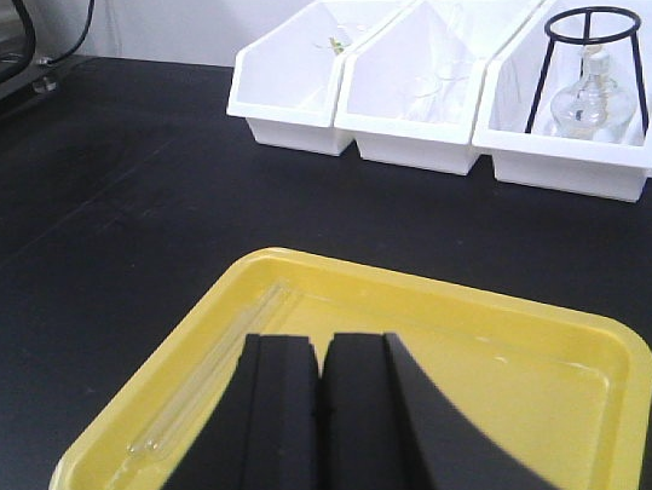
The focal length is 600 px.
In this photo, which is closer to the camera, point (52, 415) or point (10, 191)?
point (52, 415)

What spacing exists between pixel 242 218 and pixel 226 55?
1.540 ft

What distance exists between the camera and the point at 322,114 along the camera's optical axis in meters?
0.658

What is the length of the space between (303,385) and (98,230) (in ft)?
2.095

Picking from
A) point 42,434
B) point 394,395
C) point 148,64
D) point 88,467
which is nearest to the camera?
point 394,395

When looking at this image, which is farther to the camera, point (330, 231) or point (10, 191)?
point (10, 191)

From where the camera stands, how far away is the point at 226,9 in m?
0.942

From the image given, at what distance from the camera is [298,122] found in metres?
0.676

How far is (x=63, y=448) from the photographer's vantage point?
0.459m

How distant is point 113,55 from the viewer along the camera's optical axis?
117.5 centimetres

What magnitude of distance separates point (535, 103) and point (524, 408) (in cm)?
31.4

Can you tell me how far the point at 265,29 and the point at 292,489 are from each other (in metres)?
0.928

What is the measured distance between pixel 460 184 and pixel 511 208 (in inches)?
2.61

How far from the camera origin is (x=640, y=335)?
43.2cm

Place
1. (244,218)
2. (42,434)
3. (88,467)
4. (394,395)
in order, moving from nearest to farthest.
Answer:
(394,395)
(88,467)
(42,434)
(244,218)

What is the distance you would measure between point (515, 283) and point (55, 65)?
95.9cm

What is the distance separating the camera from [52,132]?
3.118 feet

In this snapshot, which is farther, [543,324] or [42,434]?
[42,434]

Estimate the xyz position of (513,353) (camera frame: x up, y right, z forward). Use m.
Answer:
(-0.078, 0.135, 0.438)

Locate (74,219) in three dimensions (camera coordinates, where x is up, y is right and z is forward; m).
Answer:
(0.031, -0.303, 0.720)

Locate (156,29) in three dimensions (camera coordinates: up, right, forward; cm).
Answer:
(38.7, -30.4, 106.0)

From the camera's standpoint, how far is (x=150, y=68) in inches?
43.11

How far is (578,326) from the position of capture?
40.5 centimetres
